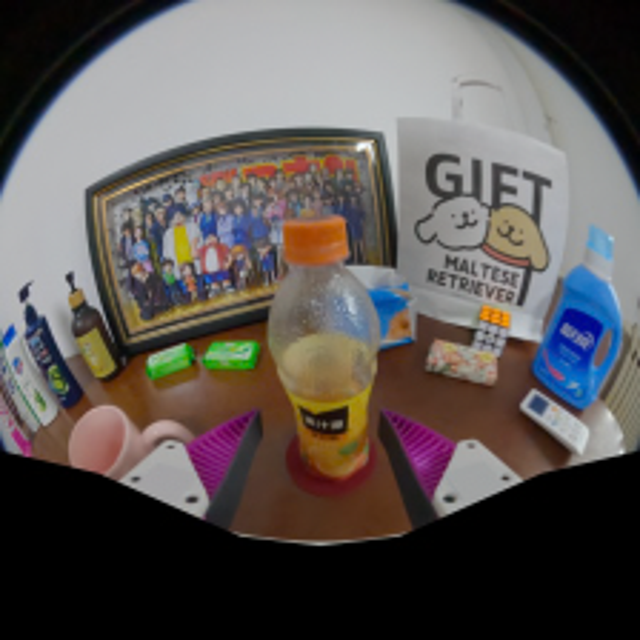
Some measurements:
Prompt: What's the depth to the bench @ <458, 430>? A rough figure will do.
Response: Roughly 23 cm.

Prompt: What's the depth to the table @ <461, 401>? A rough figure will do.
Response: Roughly 26 cm.

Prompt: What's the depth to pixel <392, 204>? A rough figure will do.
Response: Roughly 46 cm.

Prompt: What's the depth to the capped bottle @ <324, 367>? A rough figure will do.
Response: Roughly 12 cm.

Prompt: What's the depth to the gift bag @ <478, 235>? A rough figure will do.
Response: Roughly 32 cm.

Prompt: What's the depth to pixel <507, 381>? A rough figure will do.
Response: Roughly 27 cm.

